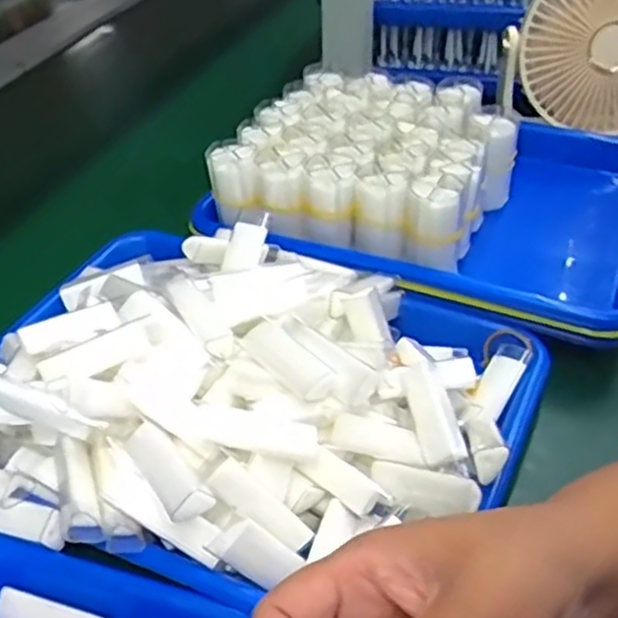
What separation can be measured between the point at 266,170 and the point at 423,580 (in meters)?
0.344

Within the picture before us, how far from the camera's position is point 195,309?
42.3cm

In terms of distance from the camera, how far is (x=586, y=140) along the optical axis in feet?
2.112

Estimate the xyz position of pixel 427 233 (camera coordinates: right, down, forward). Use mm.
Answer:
(79, -50, 494)

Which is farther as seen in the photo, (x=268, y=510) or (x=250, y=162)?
(x=250, y=162)

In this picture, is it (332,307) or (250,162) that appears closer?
(332,307)

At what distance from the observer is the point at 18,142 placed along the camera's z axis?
93.0 cm

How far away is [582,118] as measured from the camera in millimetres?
700

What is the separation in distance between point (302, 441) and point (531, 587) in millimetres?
170

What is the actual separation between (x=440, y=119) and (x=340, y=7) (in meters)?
0.207

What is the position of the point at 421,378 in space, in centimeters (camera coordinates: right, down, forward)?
(6.2, 3.8, 40.4)

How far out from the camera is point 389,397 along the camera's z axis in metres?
0.405

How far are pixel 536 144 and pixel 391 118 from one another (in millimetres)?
164

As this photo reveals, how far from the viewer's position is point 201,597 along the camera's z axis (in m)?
0.337

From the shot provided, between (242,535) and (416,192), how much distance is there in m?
0.255

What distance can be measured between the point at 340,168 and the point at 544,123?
24.3cm

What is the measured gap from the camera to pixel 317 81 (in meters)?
0.627

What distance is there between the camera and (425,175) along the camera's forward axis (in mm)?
508

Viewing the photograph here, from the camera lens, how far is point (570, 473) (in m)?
0.437

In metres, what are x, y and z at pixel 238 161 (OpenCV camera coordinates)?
(-0.050, -0.105, 0.535)

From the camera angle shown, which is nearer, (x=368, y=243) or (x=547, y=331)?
(x=547, y=331)

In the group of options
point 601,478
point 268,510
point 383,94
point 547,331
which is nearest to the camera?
point 601,478

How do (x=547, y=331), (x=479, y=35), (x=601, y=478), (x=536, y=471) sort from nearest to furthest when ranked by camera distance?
(x=601, y=478), (x=536, y=471), (x=547, y=331), (x=479, y=35)
